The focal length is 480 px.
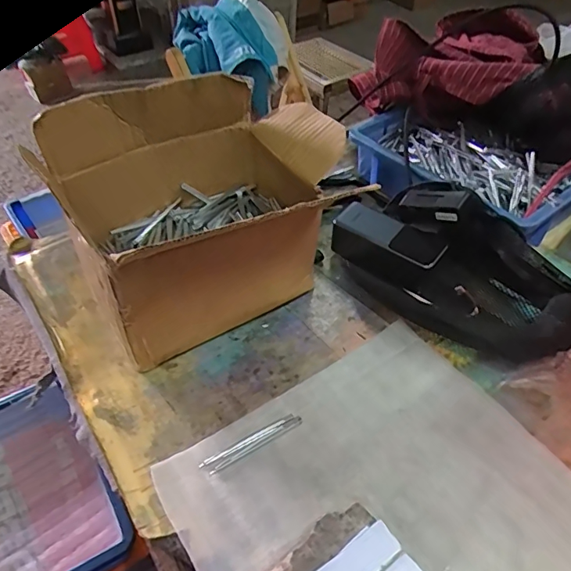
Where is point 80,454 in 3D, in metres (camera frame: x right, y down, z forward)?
(-0.291, 0.241, 0.689)

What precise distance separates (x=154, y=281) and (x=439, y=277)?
326 mm

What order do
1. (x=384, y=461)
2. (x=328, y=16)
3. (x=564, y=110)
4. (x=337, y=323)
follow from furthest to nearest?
(x=328, y=16), (x=564, y=110), (x=337, y=323), (x=384, y=461)

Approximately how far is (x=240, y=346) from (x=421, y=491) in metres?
0.222

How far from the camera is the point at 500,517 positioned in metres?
0.392

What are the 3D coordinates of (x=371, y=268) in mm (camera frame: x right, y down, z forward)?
(104, -20, 584)

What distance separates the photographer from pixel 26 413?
697 millimetres

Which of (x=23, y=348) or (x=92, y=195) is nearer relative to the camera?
(x=92, y=195)

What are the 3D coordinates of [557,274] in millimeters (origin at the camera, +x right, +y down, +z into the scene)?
(278, -11, 495)

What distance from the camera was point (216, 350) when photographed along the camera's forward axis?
0.509 m

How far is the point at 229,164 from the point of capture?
22.71 inches

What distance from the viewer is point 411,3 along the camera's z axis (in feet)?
7.538

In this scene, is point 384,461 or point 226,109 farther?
point 226,109

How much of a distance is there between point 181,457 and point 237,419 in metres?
0.061

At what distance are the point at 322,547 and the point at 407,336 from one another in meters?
0.243

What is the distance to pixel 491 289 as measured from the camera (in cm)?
55.1

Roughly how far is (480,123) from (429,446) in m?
0.439

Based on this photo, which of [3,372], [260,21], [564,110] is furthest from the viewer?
[3,372]

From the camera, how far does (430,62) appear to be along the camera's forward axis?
62.3cm

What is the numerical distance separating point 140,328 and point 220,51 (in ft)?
2.230

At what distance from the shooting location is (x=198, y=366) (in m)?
0.495

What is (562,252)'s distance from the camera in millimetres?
601

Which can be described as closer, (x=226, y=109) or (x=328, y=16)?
(x=226, y=109)
